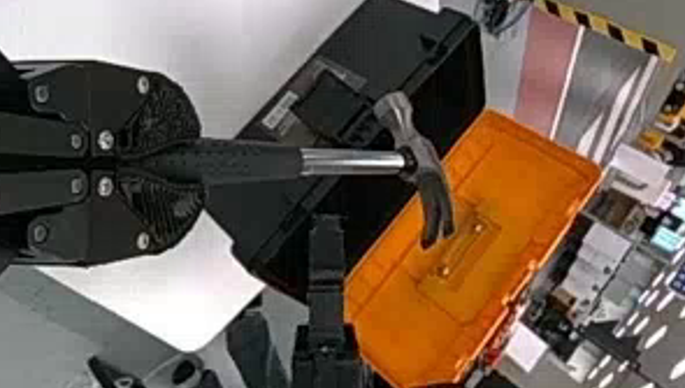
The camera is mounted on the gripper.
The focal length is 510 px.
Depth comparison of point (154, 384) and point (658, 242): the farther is point (658, 242).
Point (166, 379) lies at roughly 2.13 m from the camera.
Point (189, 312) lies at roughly 0.70 m from the camera.
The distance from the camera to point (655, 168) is 8.64 m.
